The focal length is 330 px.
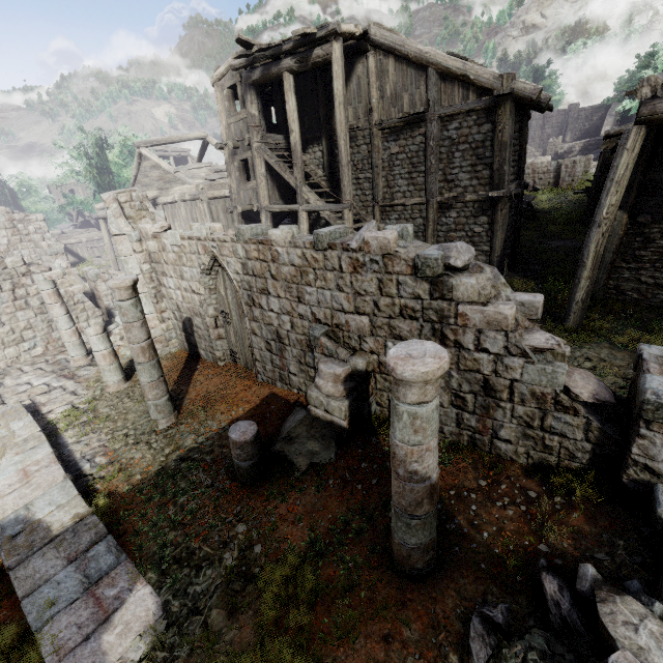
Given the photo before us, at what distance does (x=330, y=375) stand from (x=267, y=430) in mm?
2242

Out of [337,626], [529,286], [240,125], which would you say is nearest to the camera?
[337,626]

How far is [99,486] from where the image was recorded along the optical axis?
22.7 feet

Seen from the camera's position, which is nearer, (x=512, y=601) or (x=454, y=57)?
(x=512, y=601)

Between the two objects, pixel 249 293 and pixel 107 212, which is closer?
pixel 249 293

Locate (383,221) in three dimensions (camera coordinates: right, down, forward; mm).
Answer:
(2299, -4849, 14570)

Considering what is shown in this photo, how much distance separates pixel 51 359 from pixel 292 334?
1178 centimetres

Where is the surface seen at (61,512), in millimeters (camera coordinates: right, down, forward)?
(-5015, 3359, 6160)

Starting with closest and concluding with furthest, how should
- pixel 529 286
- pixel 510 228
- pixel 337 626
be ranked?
1. pixel 337 626
2. pixel 529 286
3. pixel 510 228

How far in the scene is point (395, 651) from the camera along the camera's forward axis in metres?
3.66

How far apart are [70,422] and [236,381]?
461 centimetres

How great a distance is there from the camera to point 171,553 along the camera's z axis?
5418mm

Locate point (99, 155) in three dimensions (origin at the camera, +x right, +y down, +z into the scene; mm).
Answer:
(-20080, -15229, 28750)

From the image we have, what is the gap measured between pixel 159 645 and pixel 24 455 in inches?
244

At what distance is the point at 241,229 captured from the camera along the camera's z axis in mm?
7953

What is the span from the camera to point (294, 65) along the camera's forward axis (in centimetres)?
1208

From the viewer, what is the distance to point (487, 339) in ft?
17.1

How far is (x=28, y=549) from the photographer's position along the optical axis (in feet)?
18.3

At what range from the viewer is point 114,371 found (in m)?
10.5

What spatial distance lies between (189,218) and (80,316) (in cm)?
873

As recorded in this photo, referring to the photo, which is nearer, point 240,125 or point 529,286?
point 529,286

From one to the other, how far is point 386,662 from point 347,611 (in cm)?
69

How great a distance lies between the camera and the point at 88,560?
17.6 ft
